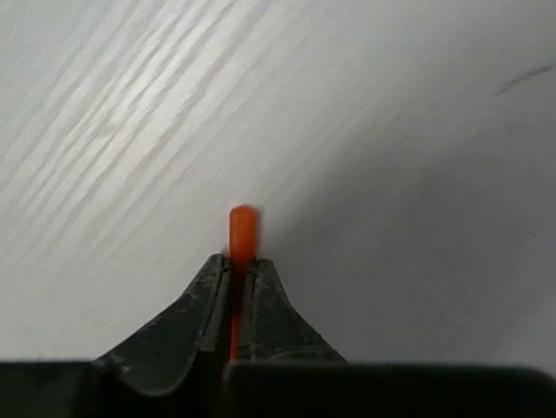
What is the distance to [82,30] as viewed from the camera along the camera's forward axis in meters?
0.140

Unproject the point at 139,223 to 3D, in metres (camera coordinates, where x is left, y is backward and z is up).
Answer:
(0.037, -0.148, -0.004)

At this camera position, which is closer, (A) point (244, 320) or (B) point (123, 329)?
(A) point (244, 320)

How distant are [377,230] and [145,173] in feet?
0.207

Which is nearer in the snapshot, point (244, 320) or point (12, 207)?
point (244, 320)

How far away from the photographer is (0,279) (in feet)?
0.497

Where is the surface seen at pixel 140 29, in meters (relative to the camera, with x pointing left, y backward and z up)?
(0.035, -0.140, 0.046)

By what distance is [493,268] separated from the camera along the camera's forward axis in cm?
14.9

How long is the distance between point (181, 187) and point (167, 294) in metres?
0.030

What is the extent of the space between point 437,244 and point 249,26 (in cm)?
7.5

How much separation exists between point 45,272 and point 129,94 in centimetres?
5.4

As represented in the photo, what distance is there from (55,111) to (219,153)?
4.5 centimetres

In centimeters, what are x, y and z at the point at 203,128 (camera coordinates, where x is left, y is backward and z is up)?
(2.0, -14.4, 2.1)

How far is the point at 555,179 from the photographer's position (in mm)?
145

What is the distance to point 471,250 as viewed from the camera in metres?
0.149

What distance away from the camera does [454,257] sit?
0.149 m

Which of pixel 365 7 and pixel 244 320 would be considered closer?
pixel 244 320

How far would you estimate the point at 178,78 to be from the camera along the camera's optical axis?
0.466 ft

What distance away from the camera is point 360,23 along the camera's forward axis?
0.457ft

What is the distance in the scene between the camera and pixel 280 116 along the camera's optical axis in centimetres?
14.3

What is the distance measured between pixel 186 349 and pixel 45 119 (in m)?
0.088
